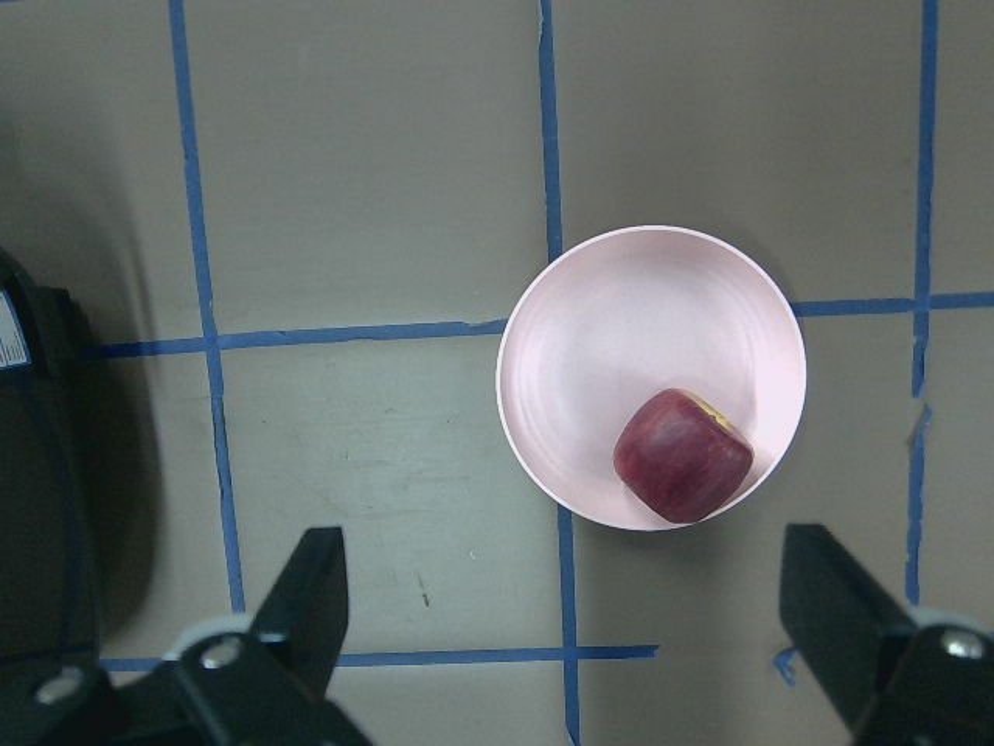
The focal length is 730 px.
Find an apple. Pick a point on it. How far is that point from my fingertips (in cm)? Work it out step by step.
Where the fingertips would meet: at (561, 546), depth ≈ 15.9 cm
Apple: at (681, 457), depth ≈ 41.4 cm
Forward = object depth - fingertip depth = 41.4 - 15.9 = 25.5 cm
Right of the fingertips ≈ 8.6 cm
Down from the fingertips ≈ 1.1 cm
Distance = √(forward² + right² + down²) = √(25.5² + 8.6² + 1.1²) = 26.9 cm
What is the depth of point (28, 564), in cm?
41.9
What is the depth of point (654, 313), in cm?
47.4
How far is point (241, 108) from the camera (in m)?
0.472
